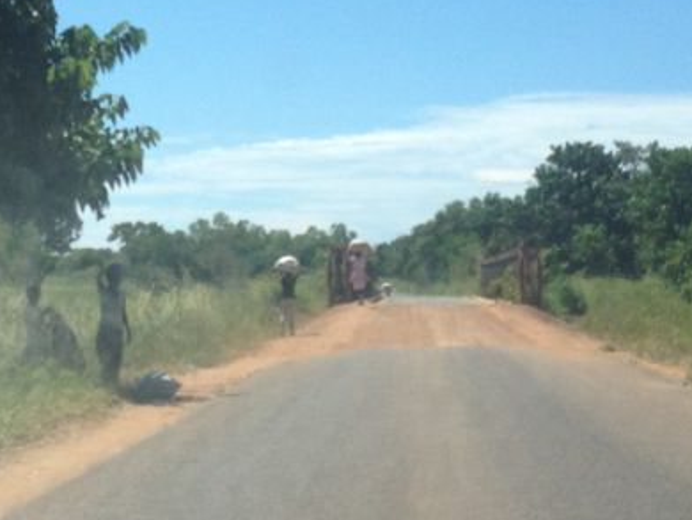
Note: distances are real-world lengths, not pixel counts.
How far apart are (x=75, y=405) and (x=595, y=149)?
214ft

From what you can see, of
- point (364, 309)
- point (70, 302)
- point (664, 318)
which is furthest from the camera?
point (364, 309)

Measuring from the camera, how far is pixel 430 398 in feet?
55.2

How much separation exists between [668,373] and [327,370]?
5.59 meters

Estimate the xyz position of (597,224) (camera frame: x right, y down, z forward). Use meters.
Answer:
(13.47, -1.91, 74.61)

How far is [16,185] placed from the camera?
18495 millimetres

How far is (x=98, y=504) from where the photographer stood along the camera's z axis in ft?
32.8

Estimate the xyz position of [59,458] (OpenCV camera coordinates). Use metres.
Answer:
(-2.60, 1.81, 12.65)

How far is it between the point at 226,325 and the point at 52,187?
1106cm

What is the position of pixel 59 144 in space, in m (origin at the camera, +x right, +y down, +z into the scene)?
(-3.91, -1.58, 18.94)

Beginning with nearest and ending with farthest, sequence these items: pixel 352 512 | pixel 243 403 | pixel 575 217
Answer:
pixel 352 512, pixel 243 403, pixel 575 217

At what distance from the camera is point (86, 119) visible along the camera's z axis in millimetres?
19310

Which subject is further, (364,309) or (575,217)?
(575,217)

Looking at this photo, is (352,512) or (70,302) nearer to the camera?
(352,512)

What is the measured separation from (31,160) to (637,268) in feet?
175

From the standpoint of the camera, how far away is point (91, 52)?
19.0 m

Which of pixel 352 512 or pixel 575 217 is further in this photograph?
pixel 575 217

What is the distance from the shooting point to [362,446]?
12.6 m

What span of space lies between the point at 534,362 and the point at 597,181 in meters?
55.5

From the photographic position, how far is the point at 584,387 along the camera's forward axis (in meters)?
18.6

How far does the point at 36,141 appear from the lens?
1867cm

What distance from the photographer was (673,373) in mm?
22782

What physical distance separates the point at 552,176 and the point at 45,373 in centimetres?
6358
